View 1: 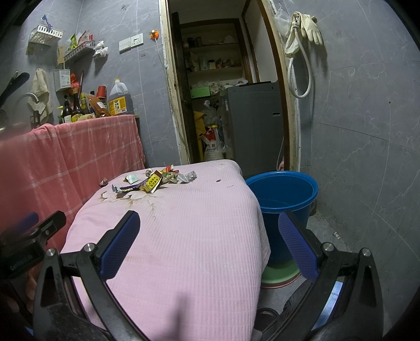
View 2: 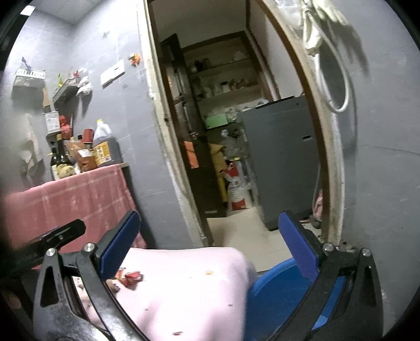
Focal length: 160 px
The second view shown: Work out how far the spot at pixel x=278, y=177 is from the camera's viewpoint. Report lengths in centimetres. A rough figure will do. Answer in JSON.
{"result_cm": 96}
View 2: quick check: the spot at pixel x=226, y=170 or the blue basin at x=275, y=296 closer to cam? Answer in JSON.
{"result": "blue basin at x=275, y=296"}
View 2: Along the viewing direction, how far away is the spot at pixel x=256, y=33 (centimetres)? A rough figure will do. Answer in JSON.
{"result_cm": 129}
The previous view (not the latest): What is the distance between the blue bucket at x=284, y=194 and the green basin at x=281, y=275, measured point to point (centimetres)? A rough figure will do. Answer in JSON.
{"result_cm": 34}
